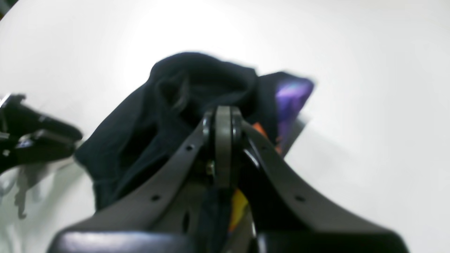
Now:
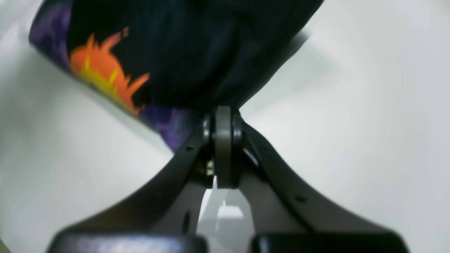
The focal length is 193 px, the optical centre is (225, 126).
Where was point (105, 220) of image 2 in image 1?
on the gripper
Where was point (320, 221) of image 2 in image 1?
on the gripper
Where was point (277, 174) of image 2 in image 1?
on the gripper
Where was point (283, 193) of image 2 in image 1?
on the gripper
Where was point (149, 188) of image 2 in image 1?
on the gripper
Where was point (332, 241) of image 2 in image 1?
on the gripper
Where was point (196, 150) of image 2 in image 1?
on the gripper
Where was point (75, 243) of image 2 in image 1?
on the gripper
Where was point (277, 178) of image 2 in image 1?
on the gripper
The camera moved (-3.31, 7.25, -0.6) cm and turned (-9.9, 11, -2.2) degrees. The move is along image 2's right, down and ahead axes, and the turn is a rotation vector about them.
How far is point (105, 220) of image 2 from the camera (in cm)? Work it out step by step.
Same point in image 1: it moves with the camera, so can't triangulate
Depth ~ 4.8 cm
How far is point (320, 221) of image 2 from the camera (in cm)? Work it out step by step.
Same point in image 1: it moves with the camera, so can't triangulate
Depth ~ 4.8 cm
